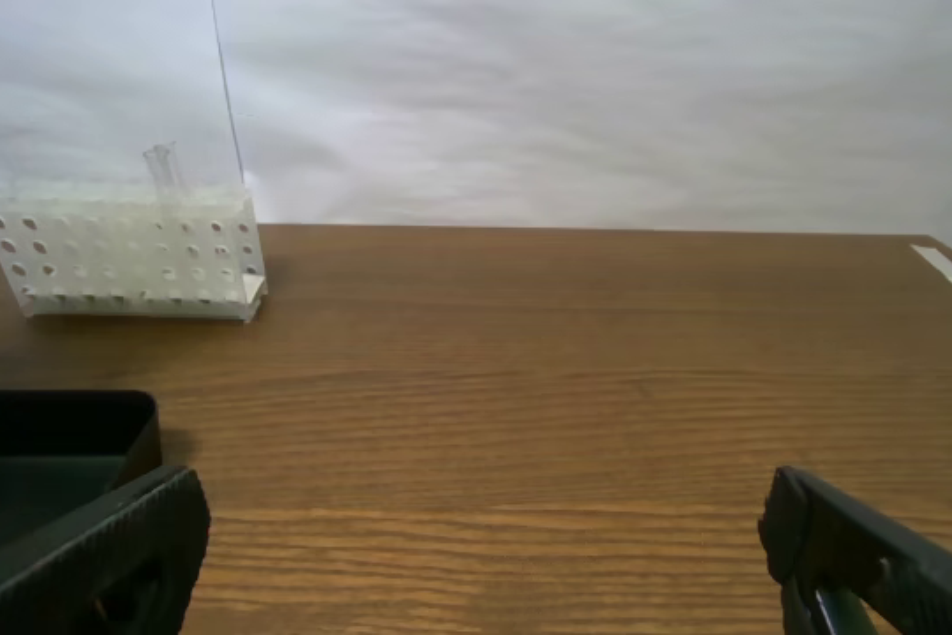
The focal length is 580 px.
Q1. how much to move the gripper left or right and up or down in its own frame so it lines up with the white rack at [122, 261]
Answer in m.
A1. left: 0.278 m; down: 0.091 m

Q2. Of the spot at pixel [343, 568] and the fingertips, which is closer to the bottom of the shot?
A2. the spot at pixel [343, 568]

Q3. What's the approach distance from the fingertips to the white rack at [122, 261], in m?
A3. 0.325 m

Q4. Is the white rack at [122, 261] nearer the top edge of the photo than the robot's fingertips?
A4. yes

